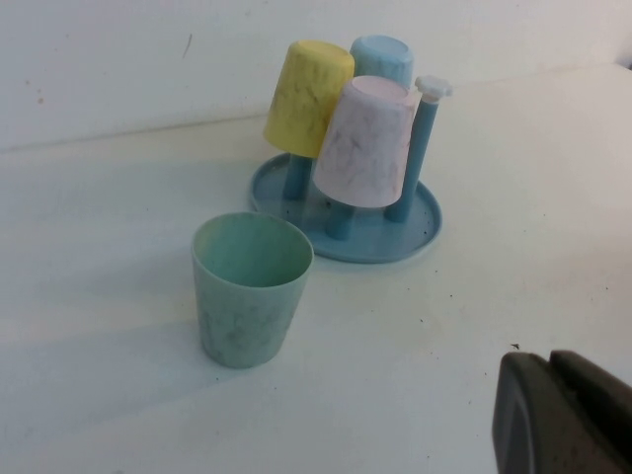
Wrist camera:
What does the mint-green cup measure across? 2.5 inches
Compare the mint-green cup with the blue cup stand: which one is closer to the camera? The mint-green cup
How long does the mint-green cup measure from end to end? 4.0 inches
